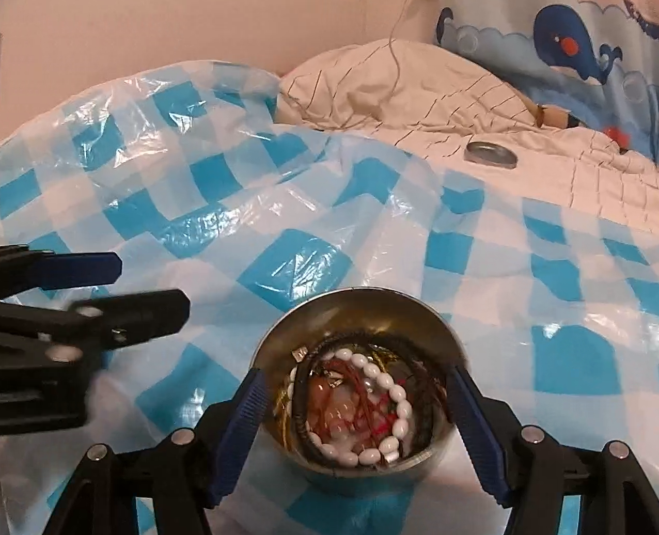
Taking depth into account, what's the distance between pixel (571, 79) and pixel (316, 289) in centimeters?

About 94.9 centimetres

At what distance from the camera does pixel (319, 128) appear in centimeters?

About 60.2 centimetres

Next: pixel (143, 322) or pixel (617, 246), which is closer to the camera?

Pixel (143, 322)

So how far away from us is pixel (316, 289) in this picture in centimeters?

About 19.8 centimetres

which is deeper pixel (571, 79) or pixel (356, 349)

Pixel (571, 79)

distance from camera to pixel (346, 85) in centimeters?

About 59.1 centimetres

